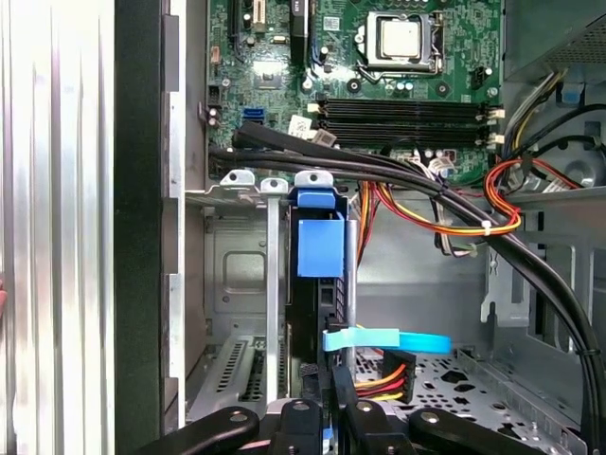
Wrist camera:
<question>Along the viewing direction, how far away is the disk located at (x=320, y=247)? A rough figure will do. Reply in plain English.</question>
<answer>Seen from the camera, the disk located at (x=320, y=247) lies at a depth of 17 centimeters.</answer>
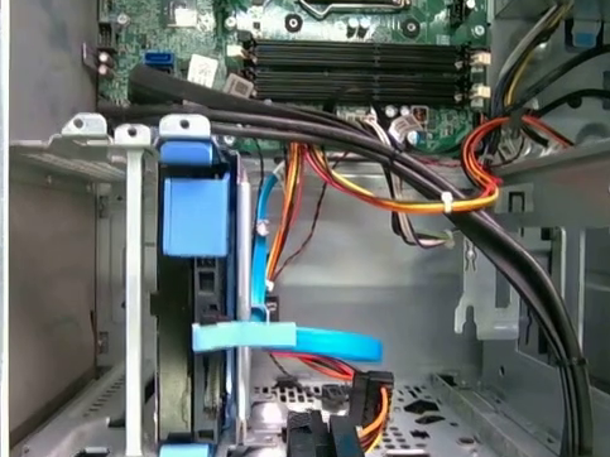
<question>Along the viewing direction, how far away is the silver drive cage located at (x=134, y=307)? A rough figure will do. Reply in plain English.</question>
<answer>Seen from the camera, the silver drive cage located at (x=134, y=307) lies at a depth of 17 centimeters.</answer>
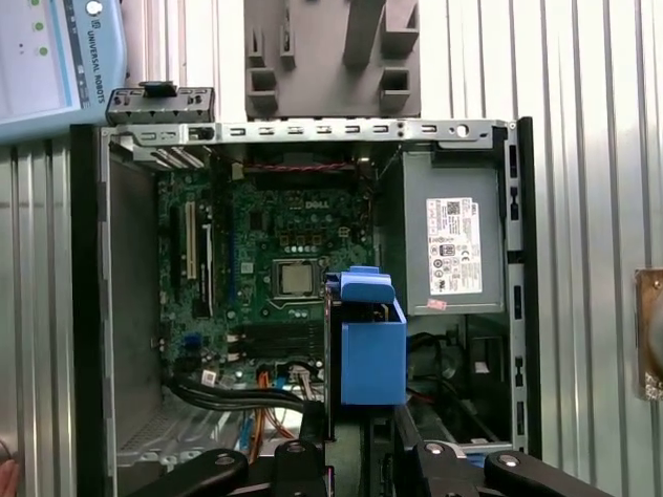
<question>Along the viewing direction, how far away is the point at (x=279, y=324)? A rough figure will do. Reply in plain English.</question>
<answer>Seen from the camera, the point at (x=279, y=324) lies at a depth of 47 centimeters.</answer>
